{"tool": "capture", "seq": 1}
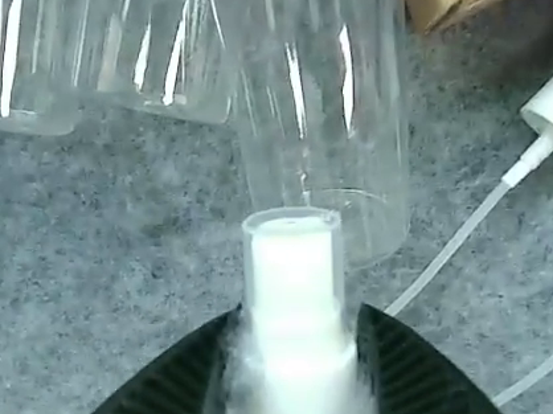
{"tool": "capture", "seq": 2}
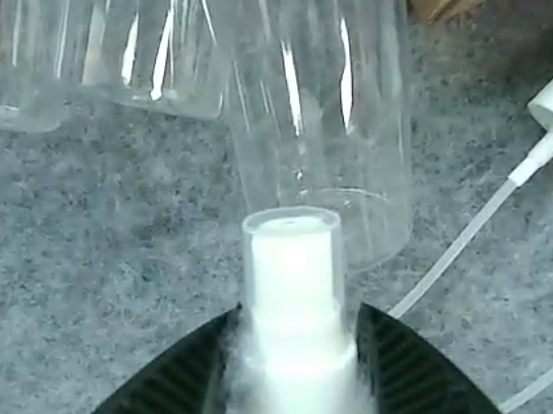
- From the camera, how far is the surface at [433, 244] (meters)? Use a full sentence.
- Looking through the camera, the surface at [433, 244] is about 0.172 m away.
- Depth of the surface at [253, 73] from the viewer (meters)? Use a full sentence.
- The camera sees the surface at [253, 73] at a depth of 0.170 m.
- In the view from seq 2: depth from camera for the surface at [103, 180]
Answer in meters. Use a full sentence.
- Judging by eye, the surface at [103, 180] is 0.179 m from the camera.
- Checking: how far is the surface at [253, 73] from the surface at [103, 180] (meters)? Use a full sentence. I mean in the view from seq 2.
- The surface at [253, 73] and the surface at [103, 180] are 0.054 m apart.
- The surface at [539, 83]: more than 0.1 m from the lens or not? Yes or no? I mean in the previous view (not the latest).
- yes
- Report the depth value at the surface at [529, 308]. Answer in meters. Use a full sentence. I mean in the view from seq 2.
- The surface at [529, 308] has a depth from the camera of 0.172 m.
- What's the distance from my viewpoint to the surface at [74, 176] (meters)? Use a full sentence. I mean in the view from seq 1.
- Measured from the camera, the surface at [74, 176] is 0.188 m away.
